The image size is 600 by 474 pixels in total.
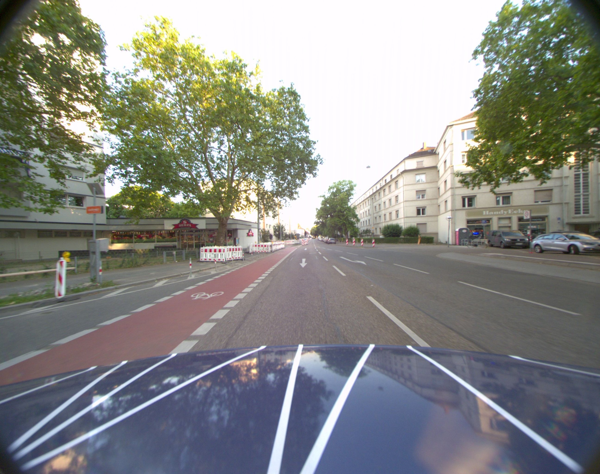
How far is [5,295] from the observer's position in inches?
276

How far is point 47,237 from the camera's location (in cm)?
1968

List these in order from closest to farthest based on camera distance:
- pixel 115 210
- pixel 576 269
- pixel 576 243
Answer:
pixel 576 269 → pixel 576 243 → pixel 115 210

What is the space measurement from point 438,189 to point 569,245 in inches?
1040

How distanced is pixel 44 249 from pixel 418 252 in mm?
34102

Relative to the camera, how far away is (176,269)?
42.2 feet

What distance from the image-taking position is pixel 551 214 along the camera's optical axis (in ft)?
81.8

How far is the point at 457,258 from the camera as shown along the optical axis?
46.6ft

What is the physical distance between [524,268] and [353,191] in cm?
4929

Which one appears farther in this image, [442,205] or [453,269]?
[442,205]

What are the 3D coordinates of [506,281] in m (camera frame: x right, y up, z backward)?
(7.29, -1.50, -7.48)

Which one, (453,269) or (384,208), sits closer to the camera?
(453,269)

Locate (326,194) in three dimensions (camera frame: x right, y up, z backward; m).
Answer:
(6.48, 11.51, -54.32)

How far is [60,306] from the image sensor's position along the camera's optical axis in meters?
5.87

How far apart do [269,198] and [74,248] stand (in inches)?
804

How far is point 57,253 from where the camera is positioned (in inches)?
784

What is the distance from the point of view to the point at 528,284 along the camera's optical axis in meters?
7.12

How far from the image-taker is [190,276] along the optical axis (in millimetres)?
10841

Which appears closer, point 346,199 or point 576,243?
point 576,243

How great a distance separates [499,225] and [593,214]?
8225mm

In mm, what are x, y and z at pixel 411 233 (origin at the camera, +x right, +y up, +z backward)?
(17490, 881, -33426)

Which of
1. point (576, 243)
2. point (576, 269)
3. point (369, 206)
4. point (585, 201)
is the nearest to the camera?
point (576, 269)

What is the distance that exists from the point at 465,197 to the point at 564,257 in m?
18.4
